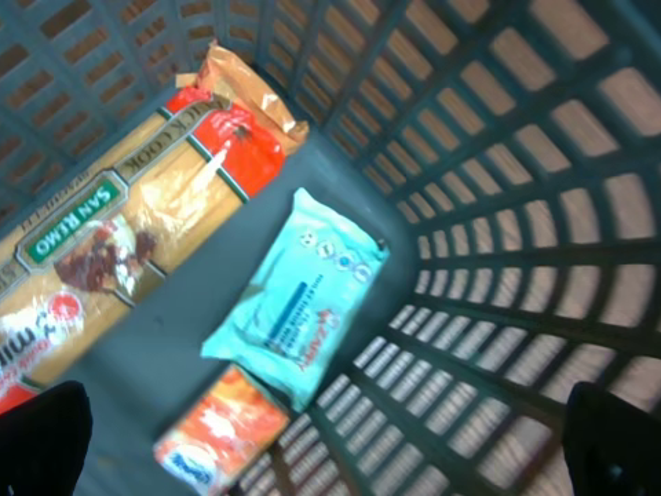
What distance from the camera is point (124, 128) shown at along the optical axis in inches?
11.90

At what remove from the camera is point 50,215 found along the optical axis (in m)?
0.28

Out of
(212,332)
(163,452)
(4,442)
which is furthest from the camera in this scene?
(212,332)

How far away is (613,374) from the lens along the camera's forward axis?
0.15 metres

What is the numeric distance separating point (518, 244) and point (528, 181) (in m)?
0.04

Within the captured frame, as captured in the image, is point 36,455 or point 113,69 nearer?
point 36,455

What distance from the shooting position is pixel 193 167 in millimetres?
294

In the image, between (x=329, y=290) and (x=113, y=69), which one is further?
(x=329, y=290)

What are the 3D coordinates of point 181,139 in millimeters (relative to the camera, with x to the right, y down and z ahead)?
(-99, -71, 293)

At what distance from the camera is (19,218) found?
28.1cm

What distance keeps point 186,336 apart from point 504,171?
9.17 inches

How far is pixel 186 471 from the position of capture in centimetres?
28.4

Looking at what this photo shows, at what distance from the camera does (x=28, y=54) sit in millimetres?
204

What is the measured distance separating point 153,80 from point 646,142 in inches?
10.78

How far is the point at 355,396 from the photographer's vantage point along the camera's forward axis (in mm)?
276

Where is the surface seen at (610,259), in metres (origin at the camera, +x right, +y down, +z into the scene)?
(0.109, 0.005, 0.176)

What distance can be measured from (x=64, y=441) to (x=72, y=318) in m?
0.23

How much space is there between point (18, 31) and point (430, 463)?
25.4 centimetres

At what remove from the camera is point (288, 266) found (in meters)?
0.31

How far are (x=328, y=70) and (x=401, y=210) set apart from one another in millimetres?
113

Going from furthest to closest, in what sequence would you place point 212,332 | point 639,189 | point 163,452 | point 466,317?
point 212,332
point 163,452
point 466,317
point 639,189

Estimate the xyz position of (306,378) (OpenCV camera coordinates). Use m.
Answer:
(-0.017, 0.090, 0.310)
